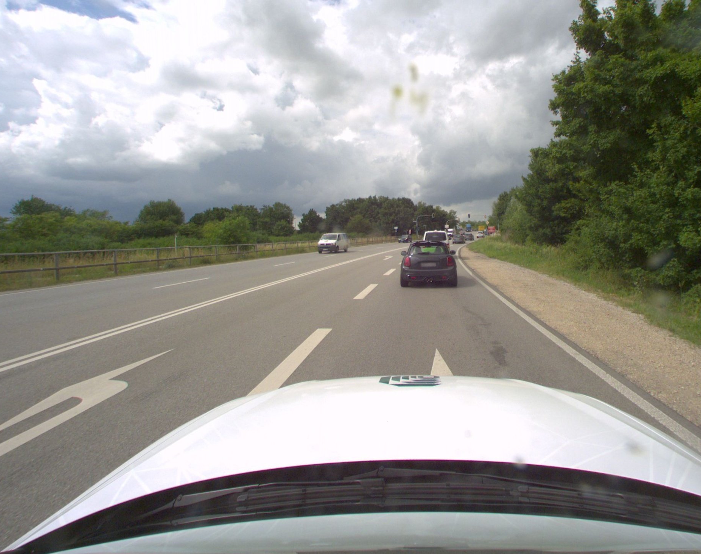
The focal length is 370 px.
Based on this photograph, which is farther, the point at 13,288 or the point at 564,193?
the point at 564,193

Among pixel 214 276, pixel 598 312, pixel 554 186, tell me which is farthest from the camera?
pixel 554 186

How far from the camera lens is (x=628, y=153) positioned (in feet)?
33.7

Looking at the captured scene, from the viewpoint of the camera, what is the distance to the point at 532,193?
87.0 feet

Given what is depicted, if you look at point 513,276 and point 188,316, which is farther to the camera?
point 513,276

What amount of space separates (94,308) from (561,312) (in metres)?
10.6

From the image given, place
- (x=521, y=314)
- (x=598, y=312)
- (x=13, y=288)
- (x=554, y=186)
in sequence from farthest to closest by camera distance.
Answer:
(x=554, y=186) > (x=13, y=288) > (x=598, y=312) > (x=521, y=314)

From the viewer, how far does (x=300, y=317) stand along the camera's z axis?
24.5 ft

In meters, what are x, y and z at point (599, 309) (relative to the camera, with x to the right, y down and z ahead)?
(5.52, 0.74, 7.55)

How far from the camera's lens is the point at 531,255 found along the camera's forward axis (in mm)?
21790

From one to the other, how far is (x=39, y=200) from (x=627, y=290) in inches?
2546

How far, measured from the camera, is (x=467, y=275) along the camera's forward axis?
13.9 m

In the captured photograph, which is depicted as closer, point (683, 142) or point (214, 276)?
point (683, 142)

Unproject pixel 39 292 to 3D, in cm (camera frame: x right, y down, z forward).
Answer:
(-955, 35, 1328)

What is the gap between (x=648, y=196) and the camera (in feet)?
26.5

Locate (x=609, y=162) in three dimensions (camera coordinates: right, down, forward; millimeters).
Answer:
(8479, -3667, 10652)

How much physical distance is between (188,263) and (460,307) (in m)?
19.8

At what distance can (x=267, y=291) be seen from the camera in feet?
37.4

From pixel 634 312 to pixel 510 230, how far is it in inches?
1622

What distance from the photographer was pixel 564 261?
55.3 ft

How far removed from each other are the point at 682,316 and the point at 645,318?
598mm

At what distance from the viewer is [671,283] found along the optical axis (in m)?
8.25

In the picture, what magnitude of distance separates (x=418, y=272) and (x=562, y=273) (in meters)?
8.17
